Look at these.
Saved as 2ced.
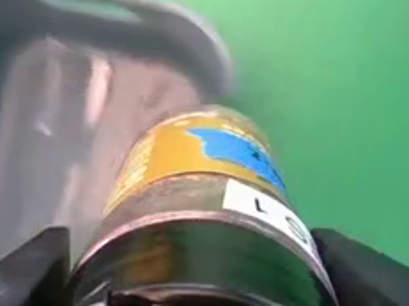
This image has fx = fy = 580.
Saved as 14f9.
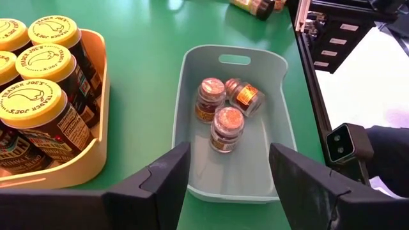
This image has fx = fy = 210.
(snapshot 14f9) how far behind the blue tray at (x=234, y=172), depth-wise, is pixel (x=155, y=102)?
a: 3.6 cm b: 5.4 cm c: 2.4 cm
b
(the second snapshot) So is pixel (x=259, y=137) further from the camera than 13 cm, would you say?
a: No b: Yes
b
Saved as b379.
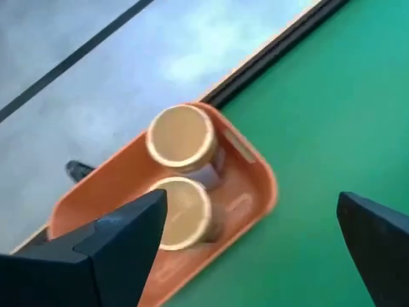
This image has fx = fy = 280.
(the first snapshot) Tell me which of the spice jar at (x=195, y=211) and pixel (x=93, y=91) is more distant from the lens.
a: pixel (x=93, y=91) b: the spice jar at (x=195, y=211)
a
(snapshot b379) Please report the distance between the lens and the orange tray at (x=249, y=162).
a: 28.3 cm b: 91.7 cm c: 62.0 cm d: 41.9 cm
a
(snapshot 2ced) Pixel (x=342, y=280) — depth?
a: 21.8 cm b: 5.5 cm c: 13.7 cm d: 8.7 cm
d
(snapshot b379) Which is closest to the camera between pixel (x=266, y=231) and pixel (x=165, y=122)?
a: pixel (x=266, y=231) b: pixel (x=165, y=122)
b
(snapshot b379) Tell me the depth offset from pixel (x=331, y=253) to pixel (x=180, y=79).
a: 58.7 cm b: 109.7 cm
b
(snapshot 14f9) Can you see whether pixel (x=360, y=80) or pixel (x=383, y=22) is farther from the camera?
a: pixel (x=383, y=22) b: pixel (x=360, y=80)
b
